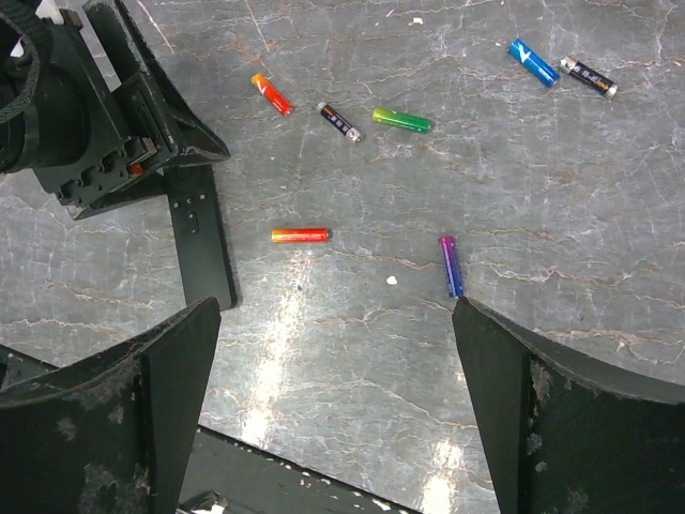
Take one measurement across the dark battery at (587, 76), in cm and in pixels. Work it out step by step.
True size ≈ 4.2 cm
Edges: (561, 60), (614, 92)
Size in the image = √((614 − 561)² + (92 − 60)²) = 62 px
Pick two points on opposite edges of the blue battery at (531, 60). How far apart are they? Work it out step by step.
True size ≈ 4.1 cm
Edges: (512, 44), (554, 81)
Size in the image = √((554 − 512)² + (81 − 44)²) = 56 px
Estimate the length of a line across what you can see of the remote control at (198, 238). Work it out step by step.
True size ≈ 4.0 cm
Edges: (176, 243), (224, 233)
Size in the image = √((224 − 176)² + (243 − 233)²) = 49 px
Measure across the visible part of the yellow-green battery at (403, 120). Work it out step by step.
True size ≈ 4.4 cm
Edges: (372, 113), (431, 127)
Size in the image = √((431 − 372)² + (127 − 113)²) = 61 px
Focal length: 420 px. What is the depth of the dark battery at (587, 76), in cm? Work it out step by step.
Distance = focal length × true size / size in the image = 420 × 4.2 / 62 = 28.5 cm
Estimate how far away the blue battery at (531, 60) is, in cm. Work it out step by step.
Distance = focal length × true size / size in the image = 420 × 4.1 / 56 = 30.7 cm
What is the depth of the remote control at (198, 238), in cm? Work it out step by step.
Distance = focal length × true size / size in the image = 420 × 4.0 / 49 = 34.3 cm
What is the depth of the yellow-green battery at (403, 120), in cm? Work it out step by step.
Distance = focal length × true size / size in the image = 420 × 4.4 / 61 = 30.3 cm
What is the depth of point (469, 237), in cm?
30.0
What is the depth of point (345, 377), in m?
0.307
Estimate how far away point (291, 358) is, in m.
0.316
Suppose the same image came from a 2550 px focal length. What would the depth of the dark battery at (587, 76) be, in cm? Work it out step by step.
Distance = focal length × true size / size in the image = 2550 × 4.2 / 62 = 172.7 cm
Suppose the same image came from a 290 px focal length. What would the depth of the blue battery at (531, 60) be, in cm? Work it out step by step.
Distance = focal length × true size / size in the image = 290 × 4.1 / 56 = 21.2 cm
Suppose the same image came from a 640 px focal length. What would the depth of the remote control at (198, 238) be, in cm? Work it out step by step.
Distance = focal length × true size / size in the image = 640 × 4.0 / 49 = 52.2 cm
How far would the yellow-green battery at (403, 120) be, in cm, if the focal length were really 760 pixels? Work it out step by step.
Distance = focal length × true size / size in the image = 760 × 4.4 / 61 = 54.8 cm
